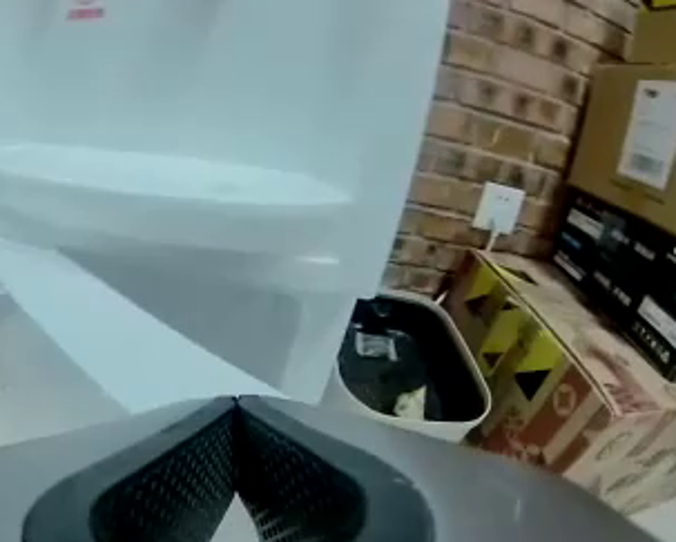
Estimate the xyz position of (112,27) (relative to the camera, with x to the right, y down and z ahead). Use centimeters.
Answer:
(-12.3, -14.4, 13.6)

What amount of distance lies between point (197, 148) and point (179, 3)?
3.40 inches

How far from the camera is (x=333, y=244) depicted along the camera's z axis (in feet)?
0.603

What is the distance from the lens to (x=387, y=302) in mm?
593

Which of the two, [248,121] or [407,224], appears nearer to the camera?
[248,121]

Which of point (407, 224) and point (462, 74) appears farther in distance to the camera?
point (407, 224)

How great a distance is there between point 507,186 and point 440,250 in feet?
0.582

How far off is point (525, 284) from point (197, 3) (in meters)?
0.595

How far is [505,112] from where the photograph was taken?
1.868 ft

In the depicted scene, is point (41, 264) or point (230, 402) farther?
point (41, 264)

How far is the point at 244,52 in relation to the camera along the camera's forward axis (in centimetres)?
15.5

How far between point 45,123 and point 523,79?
27.61 inches

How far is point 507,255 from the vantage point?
0.698 metres

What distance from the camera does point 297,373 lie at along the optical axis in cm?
27.3

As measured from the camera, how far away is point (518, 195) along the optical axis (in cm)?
65.0

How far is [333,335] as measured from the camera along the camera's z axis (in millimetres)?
266

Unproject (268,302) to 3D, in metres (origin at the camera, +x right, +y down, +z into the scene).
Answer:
(-0.046, 0.022, 0.224)

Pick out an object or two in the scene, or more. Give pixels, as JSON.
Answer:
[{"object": "open door", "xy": [123, 328]}]
